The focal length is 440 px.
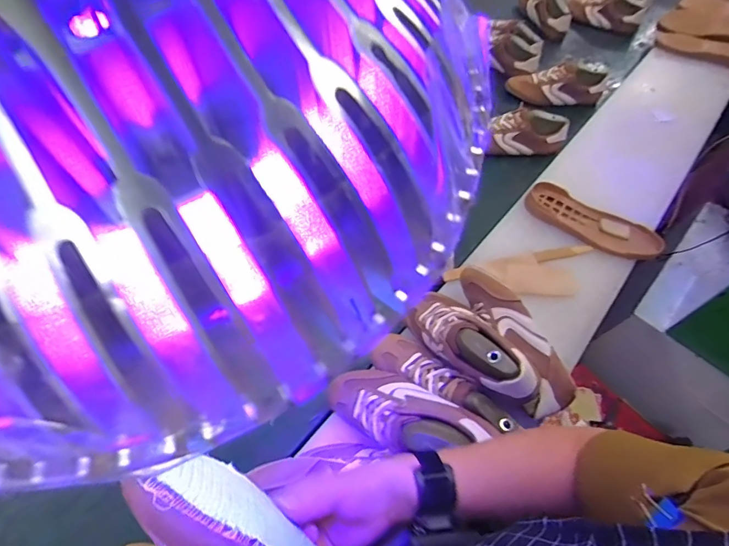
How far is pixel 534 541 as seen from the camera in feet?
0.900

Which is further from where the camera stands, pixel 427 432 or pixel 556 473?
pixel 427 432

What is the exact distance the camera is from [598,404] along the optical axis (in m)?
0.945

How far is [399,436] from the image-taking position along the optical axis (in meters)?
0.511

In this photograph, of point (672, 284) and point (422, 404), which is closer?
point (422, 404)

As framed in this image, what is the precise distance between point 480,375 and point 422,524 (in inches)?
9.57

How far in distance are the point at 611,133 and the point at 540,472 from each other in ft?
3.332

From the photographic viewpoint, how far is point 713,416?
34.57 inches

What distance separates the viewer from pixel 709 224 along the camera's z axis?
101.5 centimetres

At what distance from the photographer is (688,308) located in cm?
82.4

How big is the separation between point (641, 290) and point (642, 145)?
1.209 feet

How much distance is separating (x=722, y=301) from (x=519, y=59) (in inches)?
32.72

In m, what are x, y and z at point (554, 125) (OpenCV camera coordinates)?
(0.446, -0.346, 1.025)

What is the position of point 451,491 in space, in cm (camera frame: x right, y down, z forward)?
(7.6, 19.3, 38.3)

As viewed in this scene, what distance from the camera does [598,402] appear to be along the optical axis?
37.26 inches

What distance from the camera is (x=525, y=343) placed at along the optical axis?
638mm

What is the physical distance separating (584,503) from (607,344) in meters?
0.664

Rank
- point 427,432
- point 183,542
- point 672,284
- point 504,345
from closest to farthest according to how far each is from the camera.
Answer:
point 183,542, point 427,432, point 504,345, point 672,284

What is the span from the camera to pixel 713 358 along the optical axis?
822mm

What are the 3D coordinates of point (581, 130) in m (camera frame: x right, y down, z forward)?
(0.598, -0.394, 1.202)

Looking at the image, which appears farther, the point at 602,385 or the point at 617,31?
the point at 617,31

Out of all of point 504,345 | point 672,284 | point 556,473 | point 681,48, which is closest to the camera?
point 556,473

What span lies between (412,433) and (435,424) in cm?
2.9
